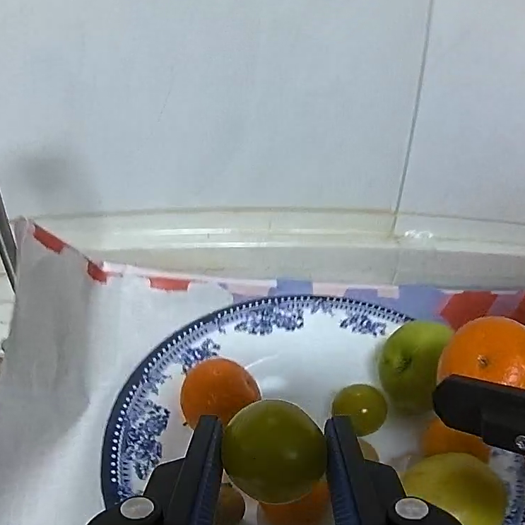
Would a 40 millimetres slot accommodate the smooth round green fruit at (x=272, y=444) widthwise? yes
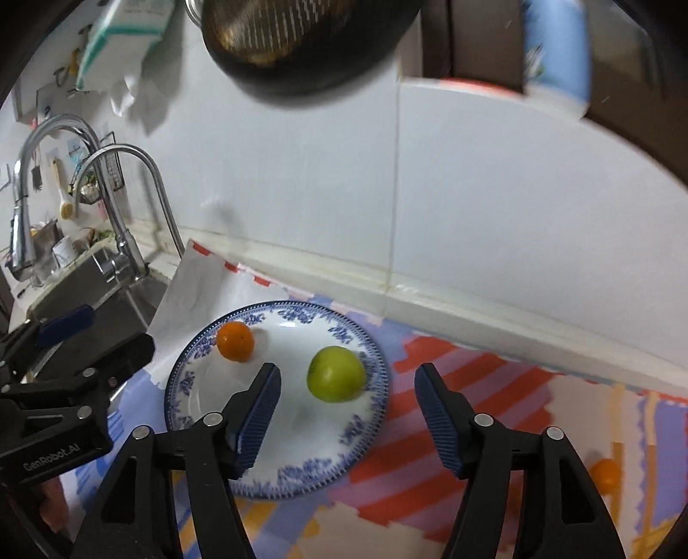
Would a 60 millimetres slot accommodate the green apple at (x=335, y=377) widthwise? yes
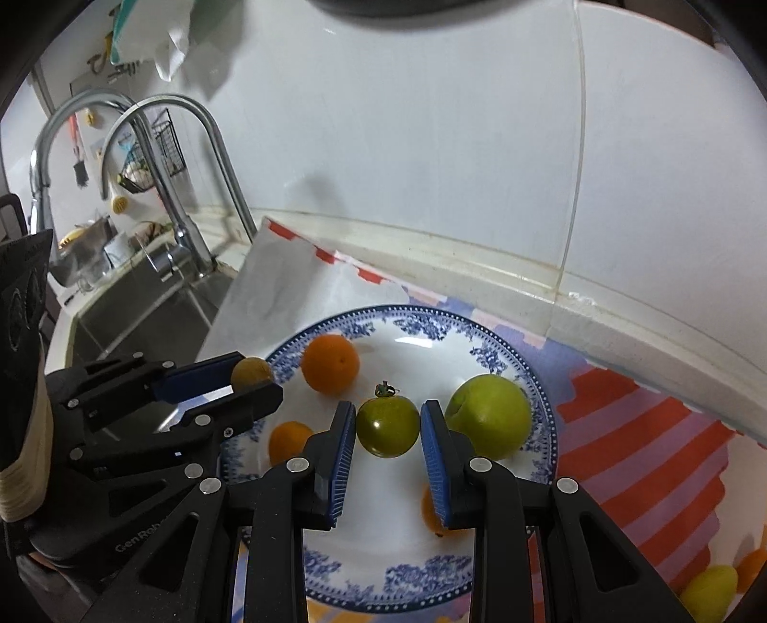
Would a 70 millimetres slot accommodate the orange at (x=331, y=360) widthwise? yes
